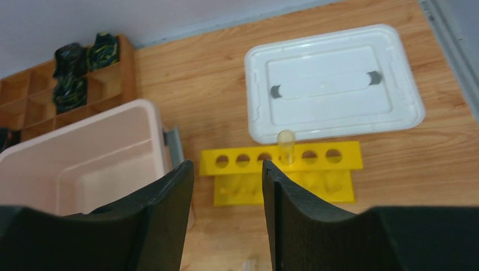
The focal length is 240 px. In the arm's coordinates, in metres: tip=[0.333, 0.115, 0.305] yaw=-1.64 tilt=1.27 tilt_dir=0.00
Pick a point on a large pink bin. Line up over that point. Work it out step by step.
Large pink bin: at (85, 121)
Going straight down, the gripper lands at: (273, 209)
Gap right in the image ≈ -0.271 m
Gap up in the image ≈ 0.124 m
Image right, in the arm's axes = (cos(yaw), sin(yaw)) = (cos(-1.64), sin(-1.64)) = (-0.069, -0.998)
Image up, in the arm's axes = (-sin(yaw), cos(yaw)) = (0.998, -0.069)
Move = gap right × image right + gap up × image up = -0.271 × (-0.069, -0.998) + 0.124 × (0.998, -0.069) = (0.142, 0.262) m
New position = tip + move = (0.333, 0.115) + (0.142, 0.262) = (0.475, 0.377) m
Distance to move = √(0.142² + 0.262²) = 0.298 m
Lined up before the move (within 0.02 m)? 0.298 ≥ 0.02, so no
